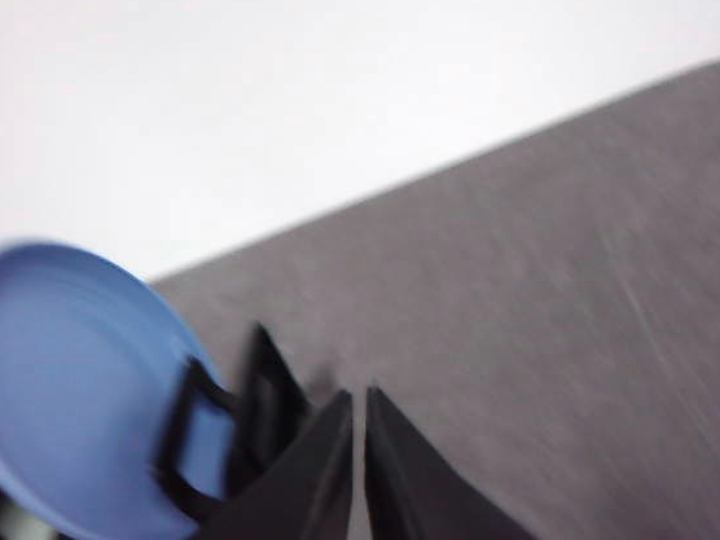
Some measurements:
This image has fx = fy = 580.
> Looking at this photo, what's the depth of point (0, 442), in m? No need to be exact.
0.28 m
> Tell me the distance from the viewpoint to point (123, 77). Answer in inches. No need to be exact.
25 in
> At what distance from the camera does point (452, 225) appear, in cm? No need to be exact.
61 cm
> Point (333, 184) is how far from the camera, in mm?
730 mm
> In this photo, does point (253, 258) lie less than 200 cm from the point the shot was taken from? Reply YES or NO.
YES
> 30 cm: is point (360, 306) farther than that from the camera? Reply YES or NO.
YES
